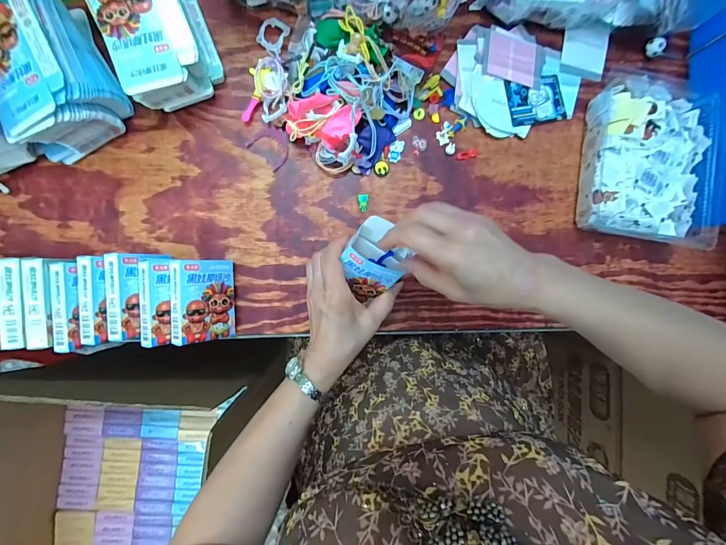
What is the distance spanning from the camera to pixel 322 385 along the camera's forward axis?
1.159 ft

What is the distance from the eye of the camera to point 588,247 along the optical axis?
49.6 cm

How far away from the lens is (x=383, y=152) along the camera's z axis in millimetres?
461

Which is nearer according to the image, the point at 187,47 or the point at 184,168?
the point at 187,47

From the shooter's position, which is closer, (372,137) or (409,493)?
(409,493)

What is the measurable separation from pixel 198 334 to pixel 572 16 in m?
0.62

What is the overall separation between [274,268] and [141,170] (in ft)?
0.66

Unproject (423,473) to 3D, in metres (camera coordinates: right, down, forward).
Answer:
(0.040, 0.132, 0.232)

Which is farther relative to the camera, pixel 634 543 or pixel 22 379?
pixel 22 379

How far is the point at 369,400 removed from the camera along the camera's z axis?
0.40m

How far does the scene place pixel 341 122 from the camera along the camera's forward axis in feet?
1.38

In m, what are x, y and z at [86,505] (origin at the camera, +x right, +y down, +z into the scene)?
(-0.503, 0.424, 0.639)

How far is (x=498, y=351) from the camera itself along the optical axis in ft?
1.62

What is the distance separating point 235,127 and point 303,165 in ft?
0.32

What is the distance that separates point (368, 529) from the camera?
0.666 ft

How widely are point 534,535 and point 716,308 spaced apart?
0.53 meters

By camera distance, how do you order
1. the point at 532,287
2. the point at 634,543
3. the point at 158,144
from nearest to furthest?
the point at 634,543, the point at 532,287, the point at 158,144

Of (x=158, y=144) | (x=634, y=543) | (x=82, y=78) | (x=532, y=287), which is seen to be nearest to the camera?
(x=634, y=543)

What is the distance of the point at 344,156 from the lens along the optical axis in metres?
0.43

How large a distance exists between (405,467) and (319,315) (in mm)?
169

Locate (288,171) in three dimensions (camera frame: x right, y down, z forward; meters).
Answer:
(-0.095, -0.129, 0.453)

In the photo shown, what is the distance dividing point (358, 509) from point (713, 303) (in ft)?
1.95

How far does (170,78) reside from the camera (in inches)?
15.27
